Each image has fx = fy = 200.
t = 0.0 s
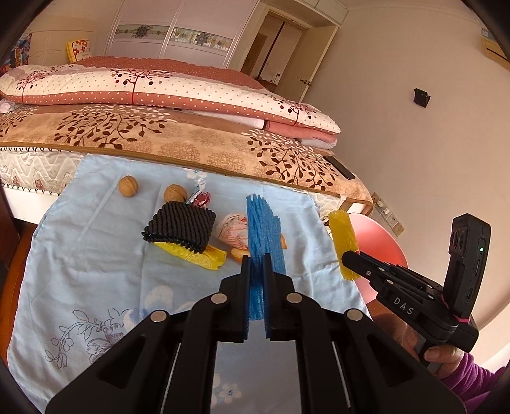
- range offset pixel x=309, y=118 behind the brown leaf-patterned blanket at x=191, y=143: 0.239 meters
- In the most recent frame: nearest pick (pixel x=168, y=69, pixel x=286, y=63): pixel x=168, y=69
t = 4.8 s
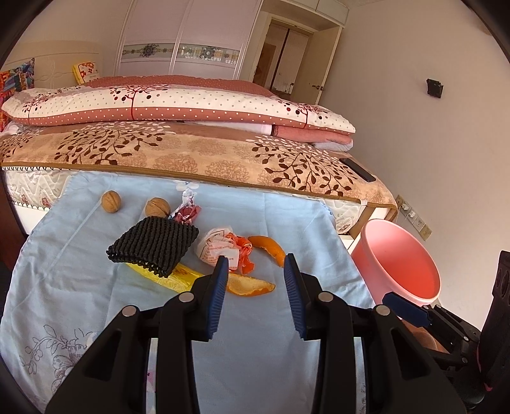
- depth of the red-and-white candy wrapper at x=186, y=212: 0.273 meters
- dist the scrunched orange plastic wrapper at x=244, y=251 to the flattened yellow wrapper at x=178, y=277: 0.078 meters
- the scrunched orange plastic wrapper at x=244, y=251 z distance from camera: 0.218 meters
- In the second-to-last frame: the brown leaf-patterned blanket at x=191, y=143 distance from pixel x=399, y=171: 1.507 meters
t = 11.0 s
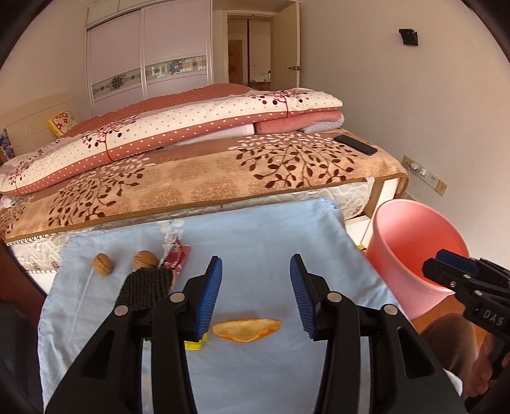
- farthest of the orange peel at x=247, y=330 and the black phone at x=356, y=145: the black phone
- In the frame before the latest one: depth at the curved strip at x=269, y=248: 0.263 meters
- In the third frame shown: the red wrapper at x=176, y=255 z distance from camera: 0.249 meters
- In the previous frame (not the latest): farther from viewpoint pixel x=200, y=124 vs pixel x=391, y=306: pixel x=200, y=124
